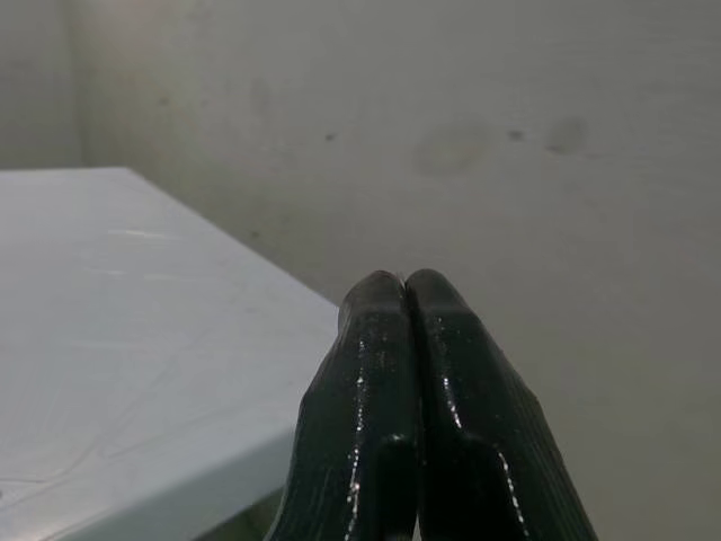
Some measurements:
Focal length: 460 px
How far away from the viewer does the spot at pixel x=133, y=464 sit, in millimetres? Approx. 201mm.
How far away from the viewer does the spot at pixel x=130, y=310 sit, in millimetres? Approx. 328mm.
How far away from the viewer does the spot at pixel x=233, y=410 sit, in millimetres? Approx. 236mm.
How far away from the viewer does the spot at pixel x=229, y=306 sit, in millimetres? Approx. 344mm.
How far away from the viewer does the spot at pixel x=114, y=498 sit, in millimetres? Approx. 188mm.
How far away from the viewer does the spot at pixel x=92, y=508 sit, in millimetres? Approx. 184mm.
